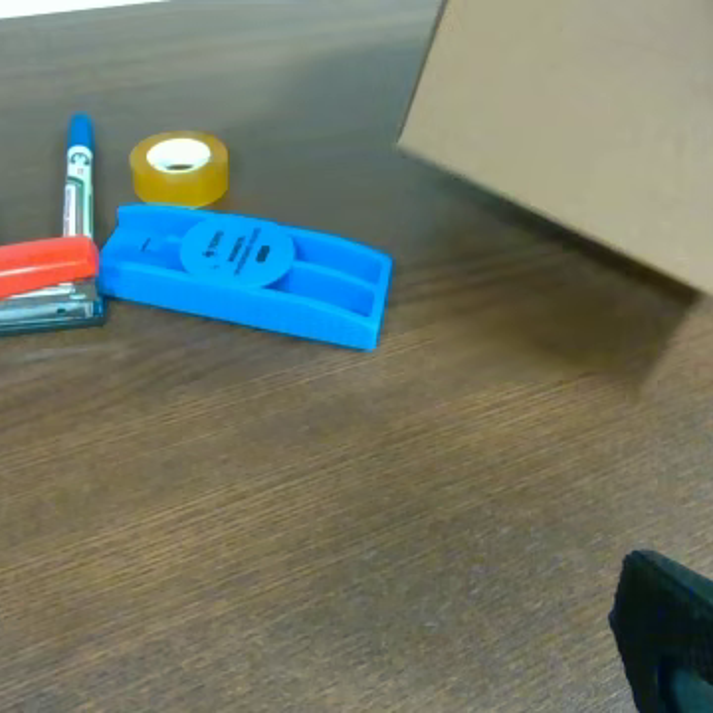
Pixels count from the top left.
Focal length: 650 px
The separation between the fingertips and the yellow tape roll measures 0.314 metres.
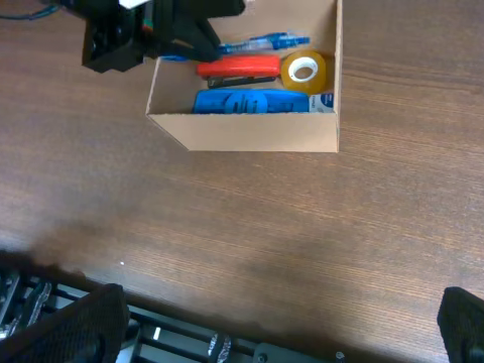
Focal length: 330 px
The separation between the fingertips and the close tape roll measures 0.346 metres.
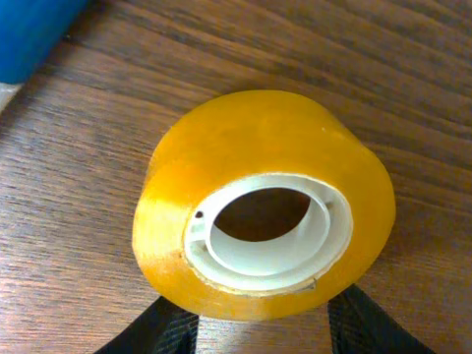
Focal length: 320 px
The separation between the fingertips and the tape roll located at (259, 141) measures 0.055 metres.
